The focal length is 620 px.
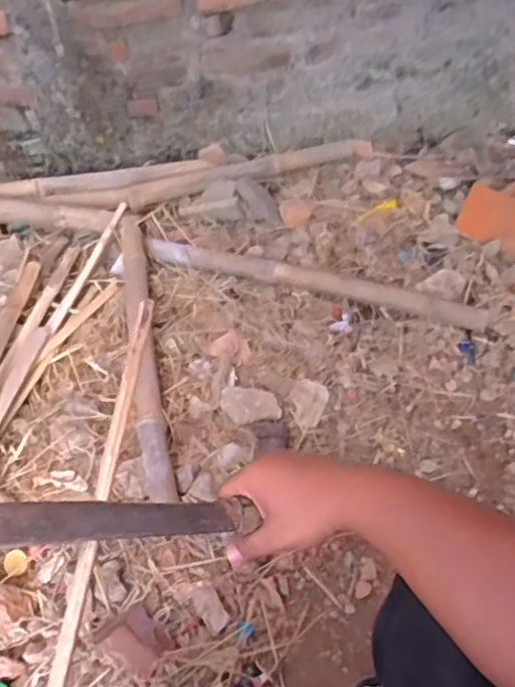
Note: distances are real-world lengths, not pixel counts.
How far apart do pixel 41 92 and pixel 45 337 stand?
22.92 inches

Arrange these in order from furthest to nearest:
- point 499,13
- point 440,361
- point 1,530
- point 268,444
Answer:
point 499,13, point 440,361, point 268,444, point 1,530

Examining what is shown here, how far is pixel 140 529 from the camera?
1.515 feet

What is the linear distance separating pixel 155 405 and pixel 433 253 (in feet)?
2.11

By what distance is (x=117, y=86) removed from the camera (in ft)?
4.65

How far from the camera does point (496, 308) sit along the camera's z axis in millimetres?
1146

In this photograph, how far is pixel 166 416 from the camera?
3.439ft

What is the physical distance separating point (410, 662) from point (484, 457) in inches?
24.79

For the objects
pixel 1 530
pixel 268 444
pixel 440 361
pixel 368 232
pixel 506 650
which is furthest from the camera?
pixel 368 232

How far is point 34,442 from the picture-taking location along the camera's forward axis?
101.6 centimetres

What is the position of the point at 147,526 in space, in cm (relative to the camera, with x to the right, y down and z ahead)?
(-8.5, 14.2, 46.4)

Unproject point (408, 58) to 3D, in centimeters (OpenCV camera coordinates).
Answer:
(36.2, -67.2, 156.3)

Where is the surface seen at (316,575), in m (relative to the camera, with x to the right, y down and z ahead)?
(0.087, 0.343, 0.881)

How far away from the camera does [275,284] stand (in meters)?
1.25

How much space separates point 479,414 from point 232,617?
56.0cm

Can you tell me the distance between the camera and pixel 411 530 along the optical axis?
16.57 inches

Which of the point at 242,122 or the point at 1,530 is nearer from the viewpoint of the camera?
the point at 1,530

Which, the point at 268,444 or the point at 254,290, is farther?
the point at 254,290

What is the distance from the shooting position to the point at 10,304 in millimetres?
1208

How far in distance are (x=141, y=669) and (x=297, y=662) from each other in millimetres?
211

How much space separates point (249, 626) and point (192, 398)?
0.40 metres

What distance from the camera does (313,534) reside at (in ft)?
1.52

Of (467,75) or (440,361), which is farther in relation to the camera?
(467,75)
